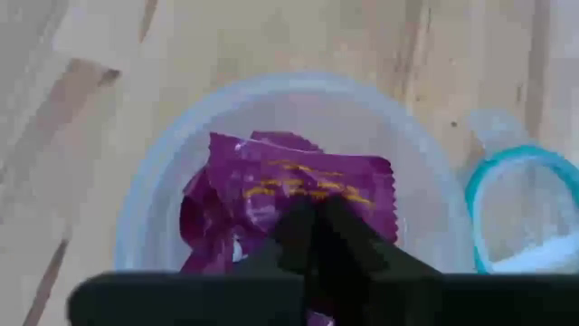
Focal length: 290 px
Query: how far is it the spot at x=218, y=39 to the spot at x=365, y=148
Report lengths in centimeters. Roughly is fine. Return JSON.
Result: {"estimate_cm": 11}
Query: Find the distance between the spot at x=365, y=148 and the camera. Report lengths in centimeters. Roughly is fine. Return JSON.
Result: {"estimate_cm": 18}
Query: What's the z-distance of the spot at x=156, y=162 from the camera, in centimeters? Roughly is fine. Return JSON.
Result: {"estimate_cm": 16}
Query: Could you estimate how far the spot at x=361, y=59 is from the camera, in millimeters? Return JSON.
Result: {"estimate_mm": 189}
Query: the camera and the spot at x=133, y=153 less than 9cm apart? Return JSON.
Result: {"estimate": false}
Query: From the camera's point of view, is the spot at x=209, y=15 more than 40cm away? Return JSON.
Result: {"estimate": false}
